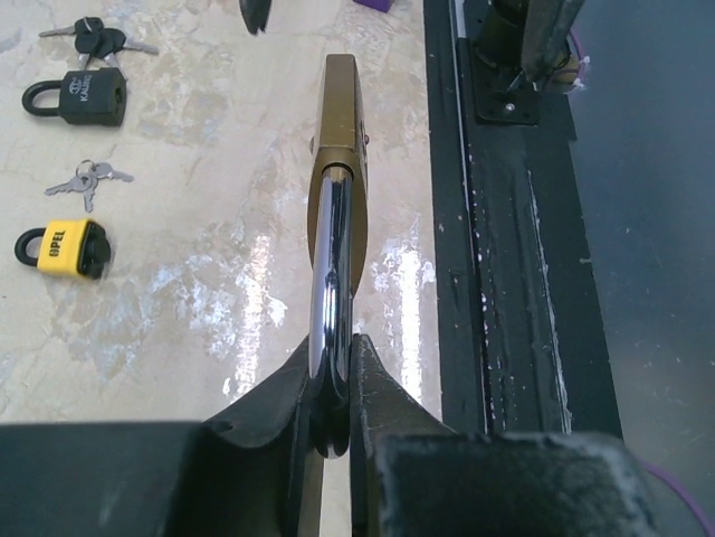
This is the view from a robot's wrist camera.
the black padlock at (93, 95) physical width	5.0 centimeters
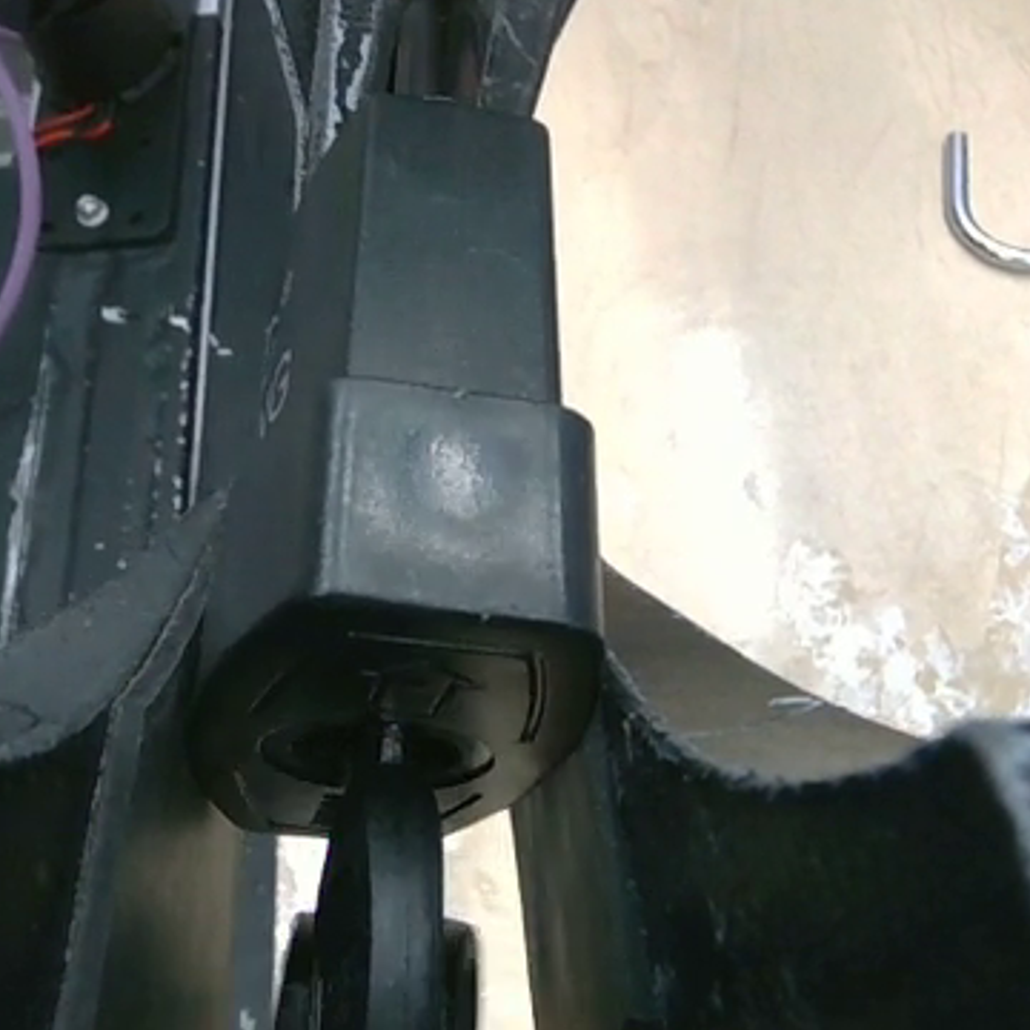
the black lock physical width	2.9 centimeters
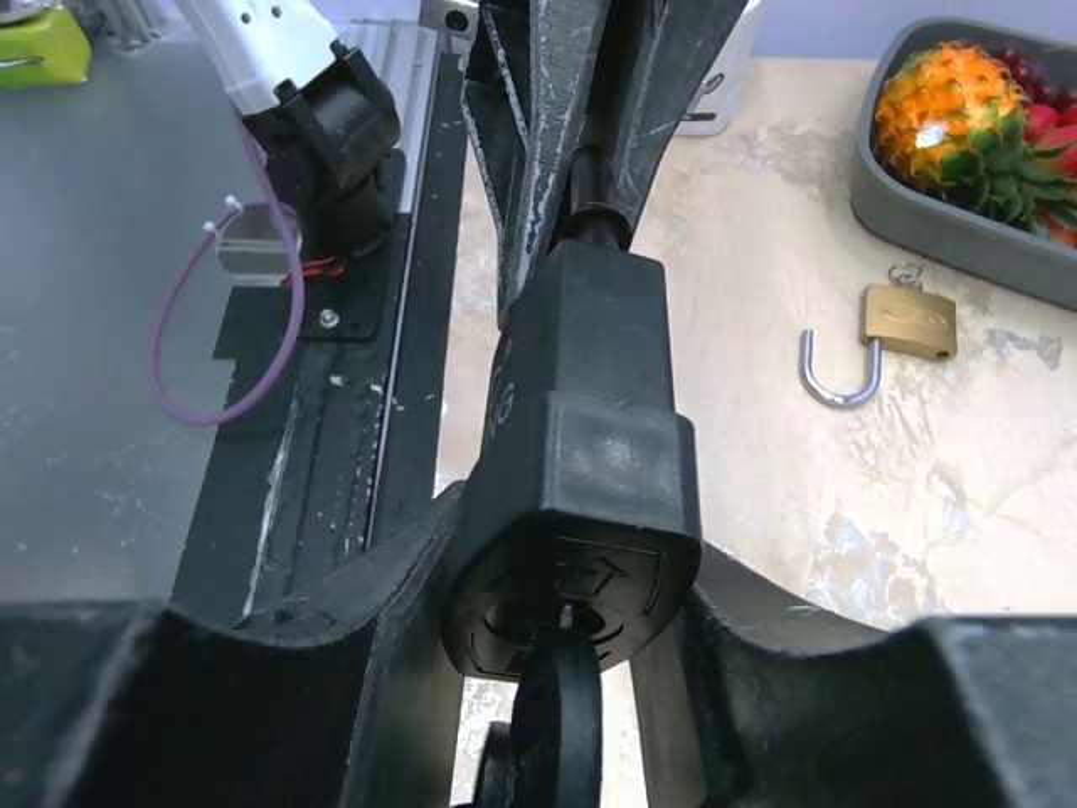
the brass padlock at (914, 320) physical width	6.6 centimeters
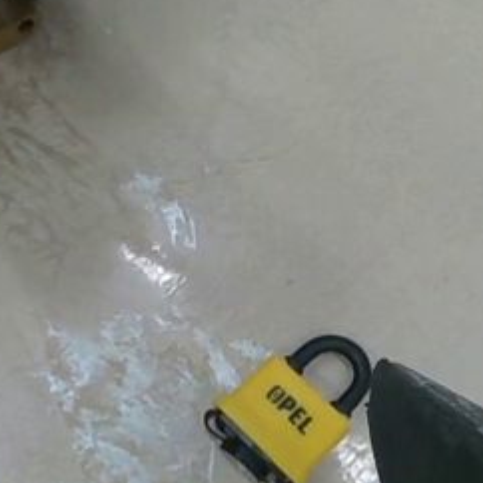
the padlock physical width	4.2 centimeters
